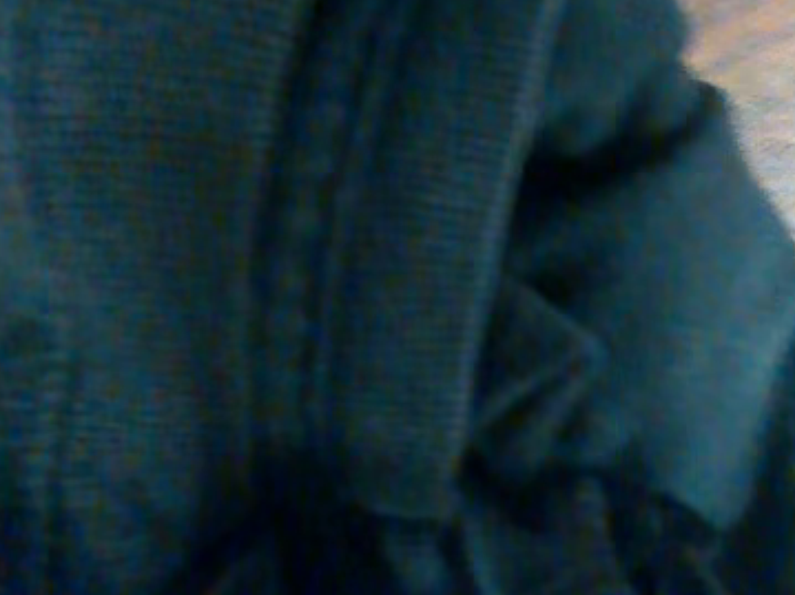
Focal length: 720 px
How far forward of the tool tip is the dark garment @ 280,246, along the tool axis? Roughly is fine. Reply in plain English. -> About 6mm along the axis.
Aligning with the dark garment @ 280,246. Lateral correction? Vertical correction? Roughly is fine. Reply in plain English. -> Roughly 22mm to the left and 40mm up.
